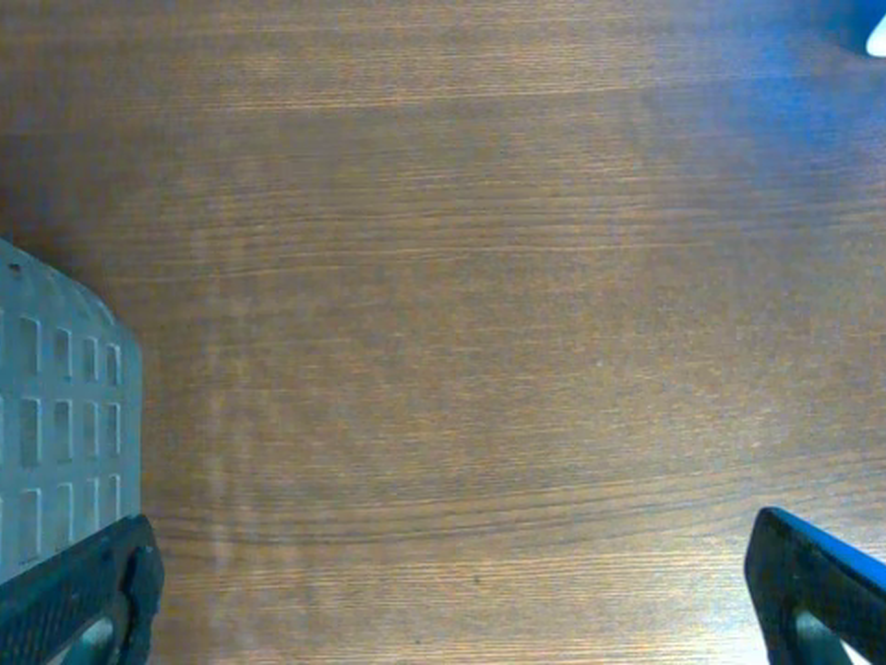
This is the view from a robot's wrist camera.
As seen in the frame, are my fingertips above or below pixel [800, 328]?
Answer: below
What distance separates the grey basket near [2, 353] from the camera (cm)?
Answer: 22
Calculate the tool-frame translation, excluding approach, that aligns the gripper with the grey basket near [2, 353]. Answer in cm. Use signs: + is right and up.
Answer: [-17, -3]
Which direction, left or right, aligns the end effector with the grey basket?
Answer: left
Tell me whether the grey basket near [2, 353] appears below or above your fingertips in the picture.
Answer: above
